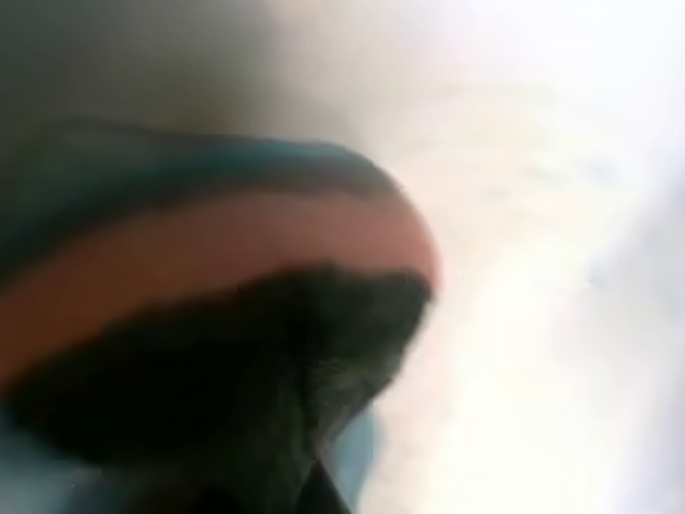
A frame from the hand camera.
Depth to the spot at pixel (587, 63), please. (Unit: cm) A rough figure will do. 9
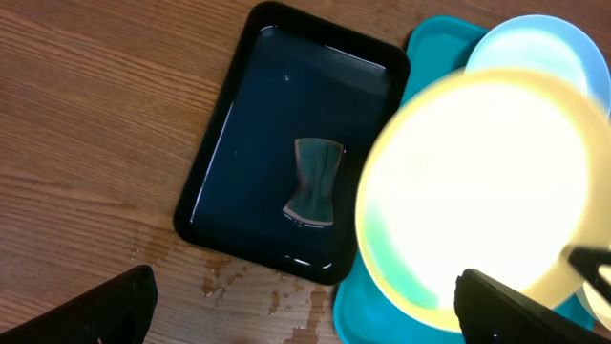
Depth to the spot at pixel (97, 261), please. (Unit: cm) A rough figure will do. 33
